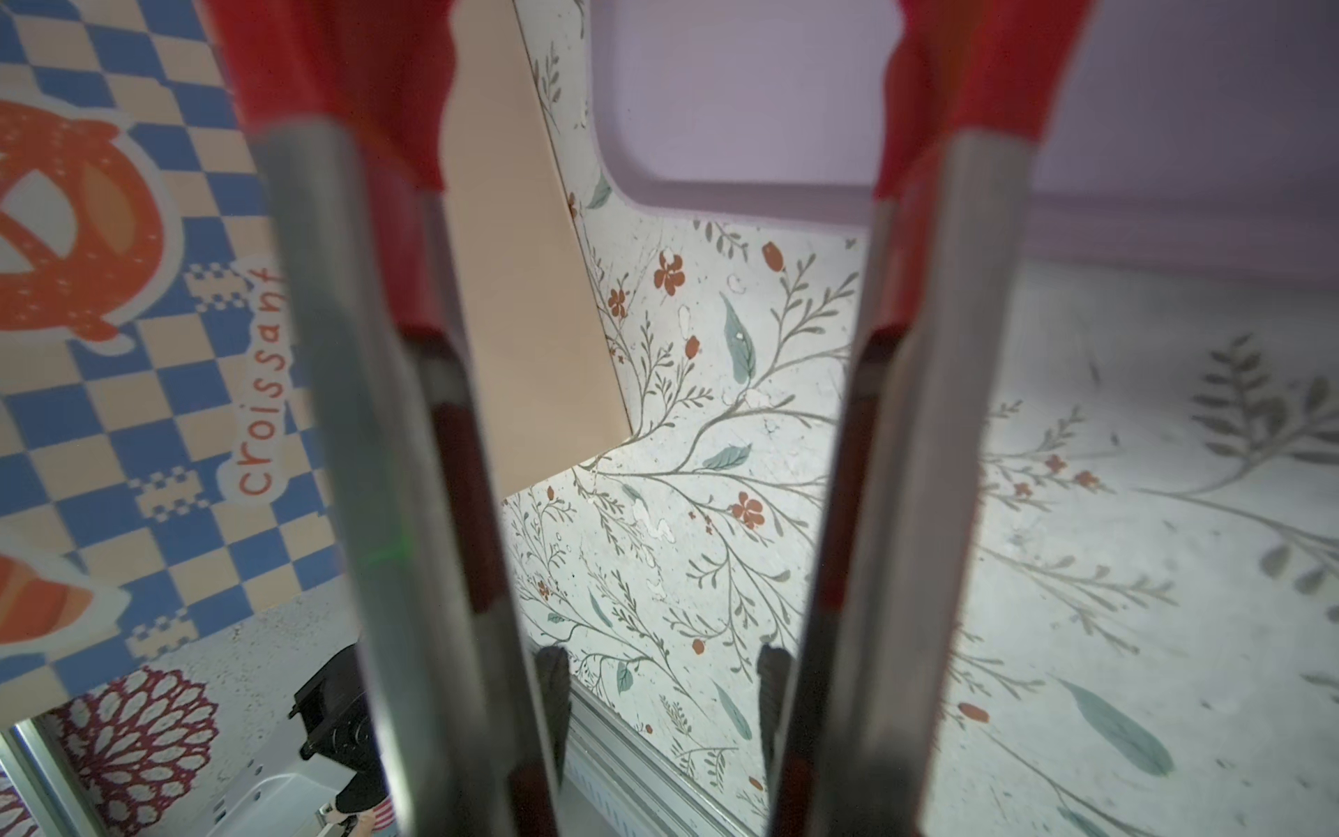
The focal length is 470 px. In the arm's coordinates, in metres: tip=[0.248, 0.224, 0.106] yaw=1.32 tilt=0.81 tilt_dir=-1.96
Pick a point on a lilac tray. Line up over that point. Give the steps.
Lilac tray: pixel (1188, 167)
Going straight down, the gripper lands at: (860, 495)
Offset right in the picture ≈ 0.050 m
Offset up in the picture ≈ 0.089 m
Picture right, in the arm's axes = (cos(yaw), sin(yaw)) = (cos(1.32), sin(1.32)) = (0.248, 0.969)
Picture up, in the arm's axes = (-sin(yaw), cos(yaw)) = (-0.969, 0.248)
Move = offset right × picture right + offset up × picture up = 0.050 × (0.248, 0.969) + 0.089 × (-0.969, 0.248) = (-0.074, 0.071) m
New position = tip + move = (0.248, 0.224) + (-0.074, 0.071) = (0.174, 0.295) m
Distance to move = √((-0.074)² + 0.071²) = 0.103 m
Lined up already (within 0.02 m)? 0.103 ≥ 0.02, so no
